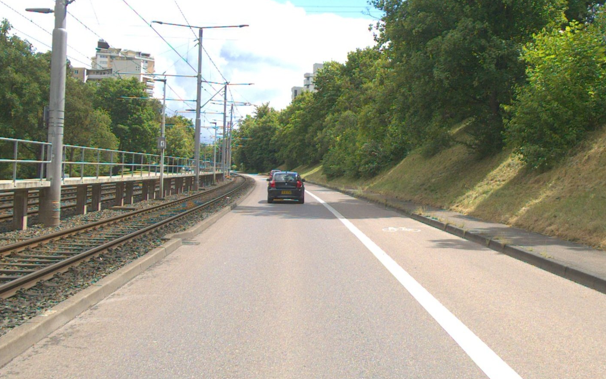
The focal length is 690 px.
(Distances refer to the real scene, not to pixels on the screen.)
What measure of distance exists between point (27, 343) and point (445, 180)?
27665 mm

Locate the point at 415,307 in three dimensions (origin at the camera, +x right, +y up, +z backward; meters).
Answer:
(1.28, -1.28, -7.90)

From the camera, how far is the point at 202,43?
47.5 metres

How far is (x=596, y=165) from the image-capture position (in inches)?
713

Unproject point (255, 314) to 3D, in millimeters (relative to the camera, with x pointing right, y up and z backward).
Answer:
(-508, -1265, -7421)

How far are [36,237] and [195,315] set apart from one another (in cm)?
916

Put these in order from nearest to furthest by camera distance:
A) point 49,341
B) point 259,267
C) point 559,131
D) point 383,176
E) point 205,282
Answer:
1. point 49,341
2. point 205,282
3. point 259,267
4. point 559,131
5. point 383,176

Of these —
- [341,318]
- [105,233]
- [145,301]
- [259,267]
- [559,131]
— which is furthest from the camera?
[559,131]

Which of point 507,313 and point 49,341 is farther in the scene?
point 507,313

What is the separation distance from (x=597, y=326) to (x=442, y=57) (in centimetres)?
2109

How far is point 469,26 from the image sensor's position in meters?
26.8

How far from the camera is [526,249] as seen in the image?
40.3 feet

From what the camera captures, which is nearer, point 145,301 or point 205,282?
point 145,301

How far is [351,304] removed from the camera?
813cm

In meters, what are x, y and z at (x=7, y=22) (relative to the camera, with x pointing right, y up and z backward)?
(-18.89, 10.17, -44.54)

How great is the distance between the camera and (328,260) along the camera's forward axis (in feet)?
39.7

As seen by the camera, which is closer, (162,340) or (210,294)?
(162,340)

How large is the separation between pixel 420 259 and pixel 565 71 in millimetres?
11732

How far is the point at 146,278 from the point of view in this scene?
974 cm

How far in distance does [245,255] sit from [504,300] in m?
5.65

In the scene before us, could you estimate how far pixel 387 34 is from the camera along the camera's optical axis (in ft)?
104

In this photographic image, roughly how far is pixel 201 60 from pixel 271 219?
28179 millimetres

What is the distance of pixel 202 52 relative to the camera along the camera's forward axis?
4749cm
